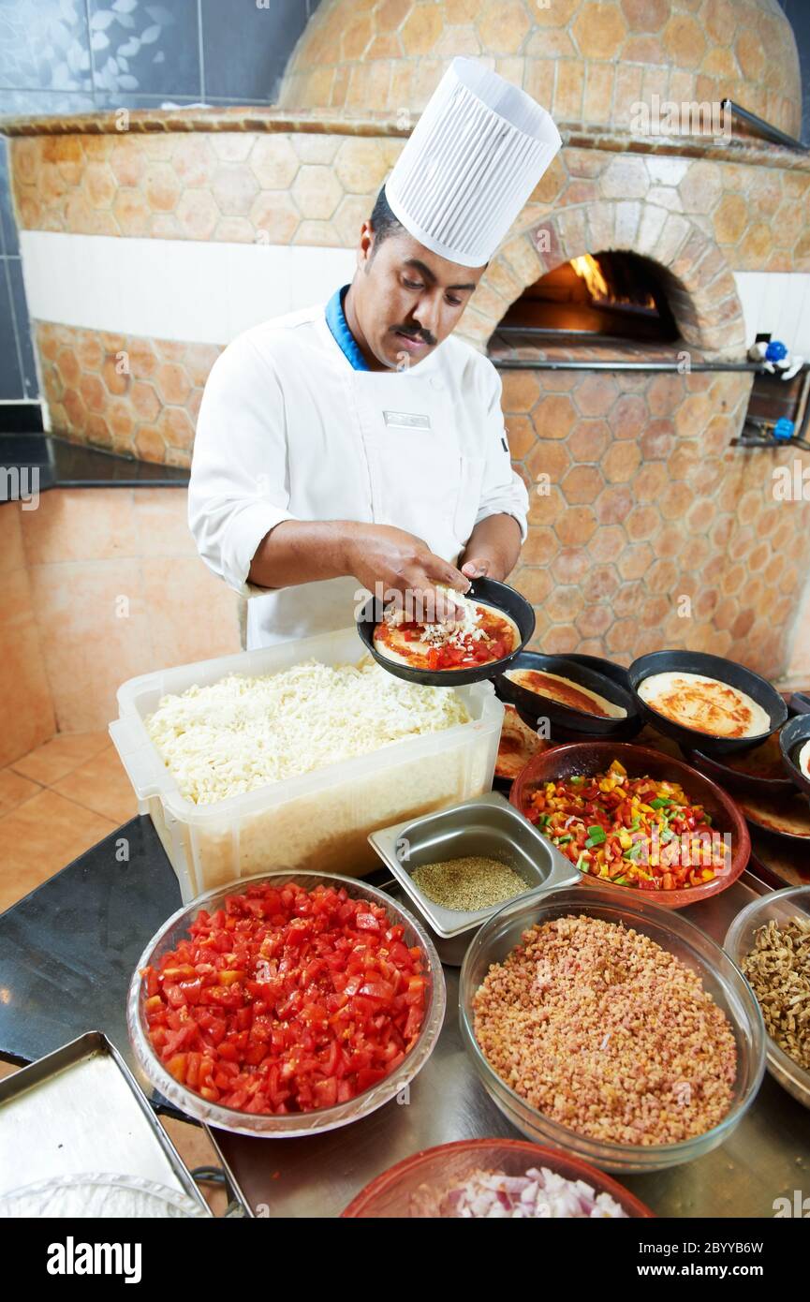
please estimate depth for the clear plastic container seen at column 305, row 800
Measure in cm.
114.6
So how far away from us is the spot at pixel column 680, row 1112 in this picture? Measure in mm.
924
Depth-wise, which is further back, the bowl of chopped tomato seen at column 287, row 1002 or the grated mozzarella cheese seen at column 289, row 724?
grated mozzarella cheese
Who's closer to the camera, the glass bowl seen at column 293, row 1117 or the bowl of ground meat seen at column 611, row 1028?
glass bowl
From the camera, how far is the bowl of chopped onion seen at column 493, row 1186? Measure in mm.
853
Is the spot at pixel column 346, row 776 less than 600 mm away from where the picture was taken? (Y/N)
N
